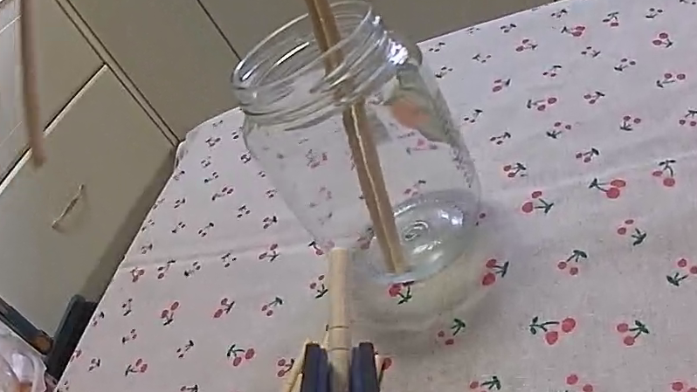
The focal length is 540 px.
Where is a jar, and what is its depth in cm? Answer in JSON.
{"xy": [294, 93], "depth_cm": 19.1}
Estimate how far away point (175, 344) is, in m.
0.308
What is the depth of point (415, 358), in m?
0.223
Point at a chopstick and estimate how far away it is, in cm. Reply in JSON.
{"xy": [353, 125], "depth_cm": 19.5}
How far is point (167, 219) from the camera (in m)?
0.420
